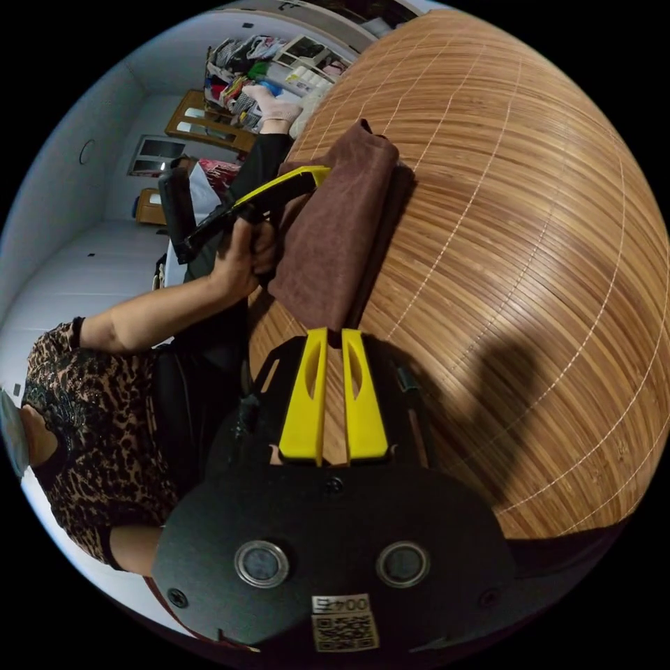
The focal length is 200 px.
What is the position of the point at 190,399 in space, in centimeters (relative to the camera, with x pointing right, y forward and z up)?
(-28.3, 30.6, -11.8)

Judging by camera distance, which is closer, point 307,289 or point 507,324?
point 507,324

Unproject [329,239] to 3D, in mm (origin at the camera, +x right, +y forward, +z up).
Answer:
(-7, 181, 99)

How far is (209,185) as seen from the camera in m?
0.861

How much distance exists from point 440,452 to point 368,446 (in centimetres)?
10.9

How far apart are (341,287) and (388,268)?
0.045 meters

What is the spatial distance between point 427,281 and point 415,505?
0.141 meters

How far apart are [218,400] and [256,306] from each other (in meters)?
0.219

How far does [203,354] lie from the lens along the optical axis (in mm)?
390

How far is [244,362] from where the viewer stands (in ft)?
1.443

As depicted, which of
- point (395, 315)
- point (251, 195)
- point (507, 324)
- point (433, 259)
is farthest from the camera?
point (251, 195)

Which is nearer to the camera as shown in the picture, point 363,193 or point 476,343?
point 476,343

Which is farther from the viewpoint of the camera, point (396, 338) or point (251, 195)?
point (251, 195)

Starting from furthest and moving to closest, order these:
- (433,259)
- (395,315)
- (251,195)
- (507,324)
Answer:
1. (251,195)
2. (395,315)
3. (433,259)
4. (507,324)

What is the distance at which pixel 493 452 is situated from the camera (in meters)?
0.095

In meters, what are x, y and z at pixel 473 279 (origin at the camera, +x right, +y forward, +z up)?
(0.094, 0.111, 0.041)

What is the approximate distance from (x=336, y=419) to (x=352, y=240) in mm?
185

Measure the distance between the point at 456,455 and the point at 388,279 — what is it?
0.155 meters

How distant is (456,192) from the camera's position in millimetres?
110

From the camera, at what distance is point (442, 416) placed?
12.8 centimetres

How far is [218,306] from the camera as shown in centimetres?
26.6

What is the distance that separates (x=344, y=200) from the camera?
0.161 meters

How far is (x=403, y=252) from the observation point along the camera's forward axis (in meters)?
0.150
